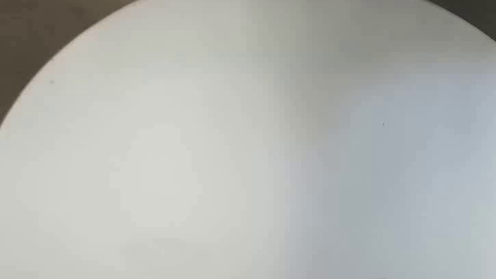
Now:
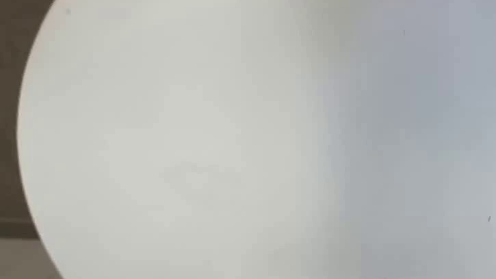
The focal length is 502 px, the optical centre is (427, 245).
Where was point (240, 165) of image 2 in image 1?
[208, 243]
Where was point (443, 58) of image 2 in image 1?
[419, 153]
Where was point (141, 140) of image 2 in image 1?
[107, 213]
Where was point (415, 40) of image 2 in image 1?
[393, 135]
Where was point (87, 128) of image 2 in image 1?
[51, 198]
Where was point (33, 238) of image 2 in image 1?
out of view
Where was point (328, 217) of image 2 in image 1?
out of view
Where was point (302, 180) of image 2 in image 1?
[270, 261]
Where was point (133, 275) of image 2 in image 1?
out of view
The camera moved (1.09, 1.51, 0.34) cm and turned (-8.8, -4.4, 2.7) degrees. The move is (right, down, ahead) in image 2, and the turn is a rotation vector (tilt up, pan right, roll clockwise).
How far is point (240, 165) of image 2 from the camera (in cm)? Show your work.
Match in image 1: (208, 243)
Lens distortion: small
Without the rotation = (208, 243) rotated by (8.8, 4.4, -2.7) degrees = (249, 176)
Disparity in y = 176 − 165 = 11 px
Pixels from centre = 176 − 245 = -69 px
Depth = (focal length × move down − pixels from centre × move ahead) ÷ disparity = (502 × 1.51 − (-69) × 0.34) ÷ 11 = (758.02 − (-23.46)) ÷ 11 = 781.48 ÷ 11 = 71.0 cm
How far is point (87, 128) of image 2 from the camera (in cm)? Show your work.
Match in image 1: (51, 198)
Lens distortion: small
Without the rotation = (51, 198) rotated by (8.8, 4.4, -2.7) degrees = (97, 140)
Disparity in y = 140 − 128 = 12 px
Pixels from centre = 140 − 245 = -105 px
Depth = (focal length × move down − pixels from centre × move ahead) ÷ disparity = (502 × 1.51 − (-105) × 0.34) ÷ 12 = (758.02 − (-35.7)) ÷ 12 = 793.72 ÷ 12 = 66.1 cm
